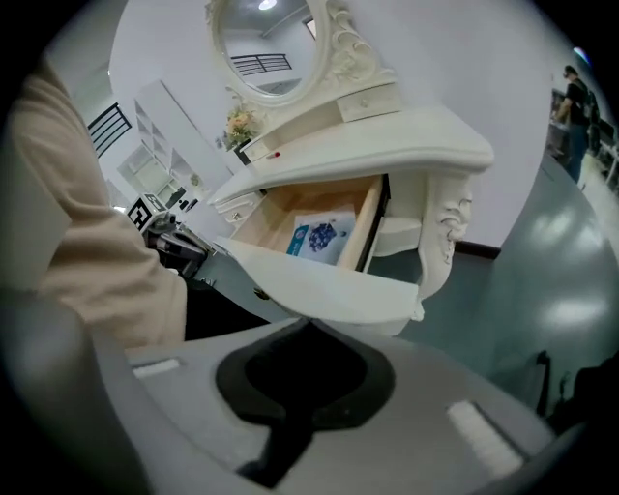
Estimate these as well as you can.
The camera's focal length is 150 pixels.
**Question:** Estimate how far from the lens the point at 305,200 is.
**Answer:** about 440 mm

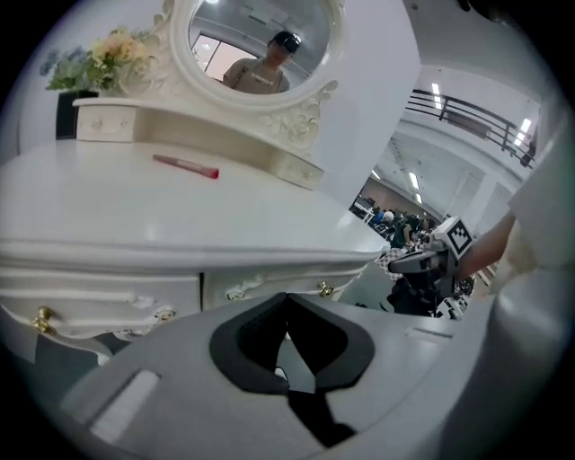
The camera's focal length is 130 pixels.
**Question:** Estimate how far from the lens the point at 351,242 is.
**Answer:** about 224 mm

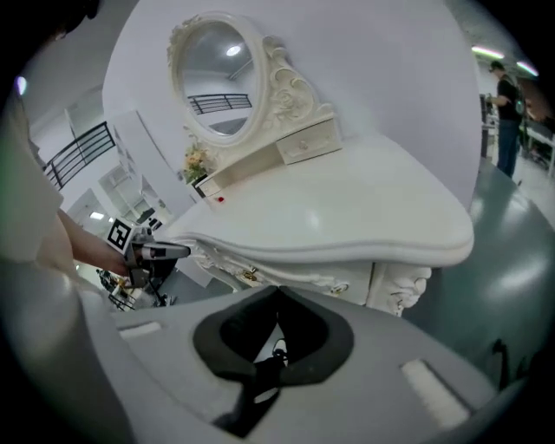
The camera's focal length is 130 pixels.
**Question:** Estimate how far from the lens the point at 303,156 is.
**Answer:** about 332 mm

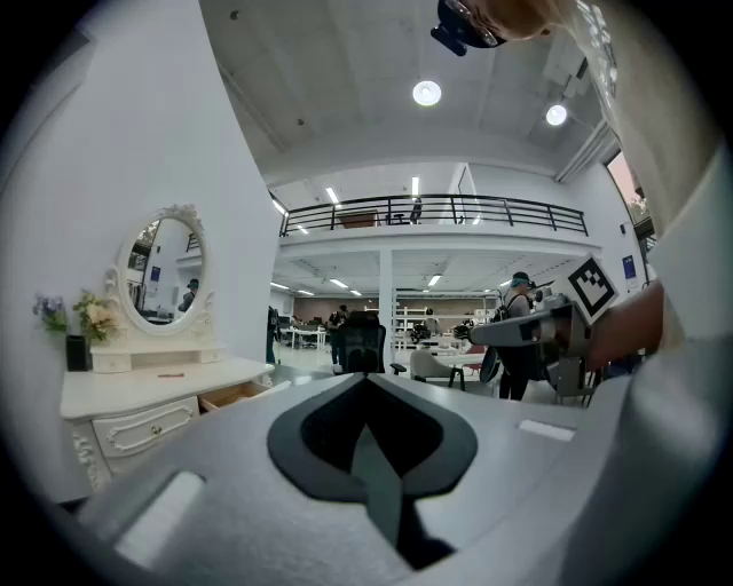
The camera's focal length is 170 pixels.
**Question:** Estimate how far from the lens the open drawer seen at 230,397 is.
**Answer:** about 662 mm

